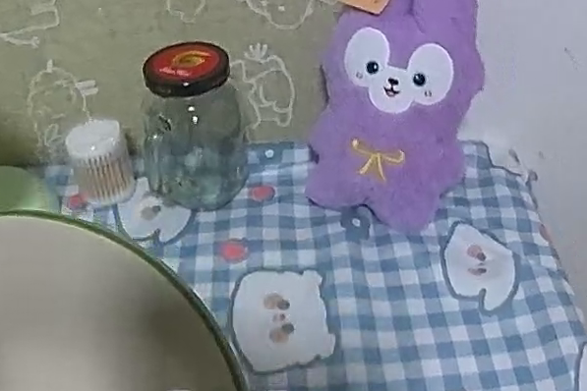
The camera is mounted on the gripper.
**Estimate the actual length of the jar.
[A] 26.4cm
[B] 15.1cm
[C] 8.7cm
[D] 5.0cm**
B

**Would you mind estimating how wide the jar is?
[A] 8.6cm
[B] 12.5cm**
A

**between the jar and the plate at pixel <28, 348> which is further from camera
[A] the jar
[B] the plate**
A

